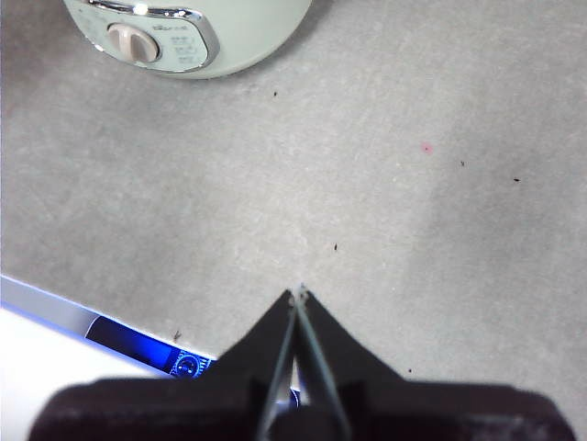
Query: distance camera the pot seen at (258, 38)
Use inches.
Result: Around 14.5 inches.
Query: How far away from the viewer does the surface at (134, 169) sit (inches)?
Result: Around 16.0 inches.
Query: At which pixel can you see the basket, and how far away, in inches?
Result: I can't find the basket in this picture.
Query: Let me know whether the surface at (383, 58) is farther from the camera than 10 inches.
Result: Yes.
